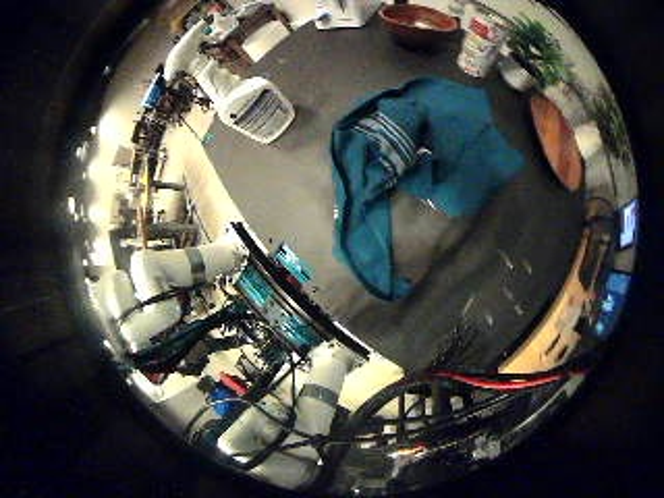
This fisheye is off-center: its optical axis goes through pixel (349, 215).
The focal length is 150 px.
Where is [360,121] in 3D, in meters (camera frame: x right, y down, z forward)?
(0.011, -0.143, 0.229)

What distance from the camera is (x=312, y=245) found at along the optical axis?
0.283m

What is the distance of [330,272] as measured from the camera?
27.5cm

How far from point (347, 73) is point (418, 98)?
0.177m

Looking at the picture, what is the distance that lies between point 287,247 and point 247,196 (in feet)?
0.506

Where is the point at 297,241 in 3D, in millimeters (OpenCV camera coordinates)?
(-108, 61, 289)

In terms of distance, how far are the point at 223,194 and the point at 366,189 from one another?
1.801 metres

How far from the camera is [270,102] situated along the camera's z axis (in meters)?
0.225

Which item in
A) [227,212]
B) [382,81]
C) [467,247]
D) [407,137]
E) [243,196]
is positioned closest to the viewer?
[407,137]

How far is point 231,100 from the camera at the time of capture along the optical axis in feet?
0.550

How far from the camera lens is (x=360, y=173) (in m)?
0.230

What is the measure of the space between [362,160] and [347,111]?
0.141 m

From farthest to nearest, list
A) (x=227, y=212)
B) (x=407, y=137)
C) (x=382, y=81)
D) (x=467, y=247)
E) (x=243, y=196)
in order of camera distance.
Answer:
1. (x=227, y=212)
2. (x=243, y=196)
3. (x=382, y=81)
4. (x=467, y=247)
5. (x=407, y=137)

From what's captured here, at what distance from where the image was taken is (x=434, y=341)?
0.229 metres

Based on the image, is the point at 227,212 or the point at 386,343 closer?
the point at 386,343

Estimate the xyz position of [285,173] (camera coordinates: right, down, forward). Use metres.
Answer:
(-0.140, -0.077, 0.300)

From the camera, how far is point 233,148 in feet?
1.107

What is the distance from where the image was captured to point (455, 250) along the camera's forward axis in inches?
9.25

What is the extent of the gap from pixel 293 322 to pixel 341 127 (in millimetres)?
501

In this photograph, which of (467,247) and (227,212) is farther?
(227,212)

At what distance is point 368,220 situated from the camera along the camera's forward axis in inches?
9.98

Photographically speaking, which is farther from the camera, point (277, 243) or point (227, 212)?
point (227, 212)

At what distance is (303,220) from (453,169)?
281 mm
